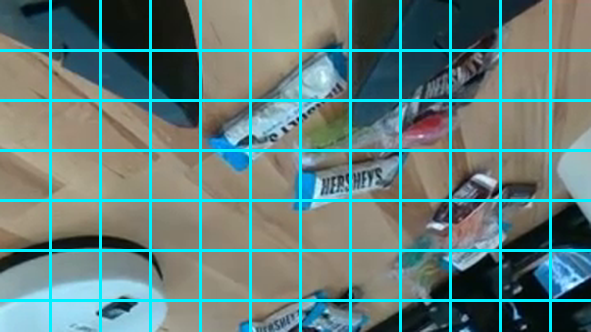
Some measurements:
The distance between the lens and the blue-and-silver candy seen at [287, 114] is 30.1cm.
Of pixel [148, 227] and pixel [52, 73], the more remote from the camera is pixel [148, 227].
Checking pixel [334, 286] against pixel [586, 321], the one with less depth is pixel [334, 286].
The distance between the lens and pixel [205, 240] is 38.6cm.
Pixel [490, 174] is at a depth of 50.3cm.
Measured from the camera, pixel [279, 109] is 29.7cm away.
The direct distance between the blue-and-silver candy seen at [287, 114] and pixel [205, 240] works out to 13.3cm.
